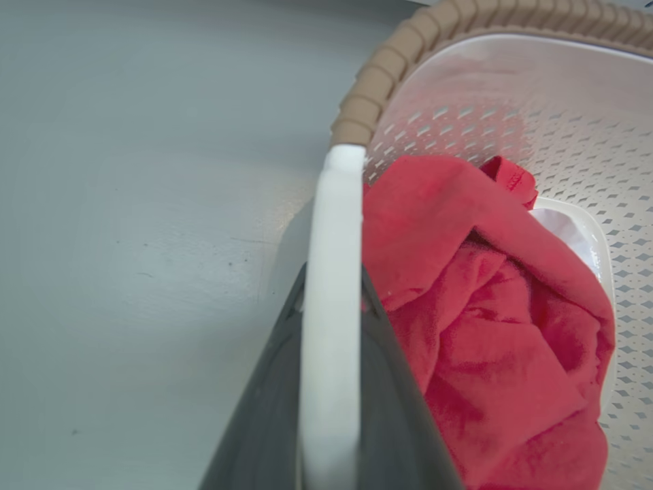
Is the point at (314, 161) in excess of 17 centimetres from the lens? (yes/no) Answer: yes
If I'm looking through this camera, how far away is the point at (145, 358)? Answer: 23.3 centimetres
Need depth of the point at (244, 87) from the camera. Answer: 26.6 centimetres
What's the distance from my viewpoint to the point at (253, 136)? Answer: 26.5 centimetres
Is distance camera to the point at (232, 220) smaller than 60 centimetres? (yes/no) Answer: yes
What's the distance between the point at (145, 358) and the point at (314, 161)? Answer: 19.5 centimetres
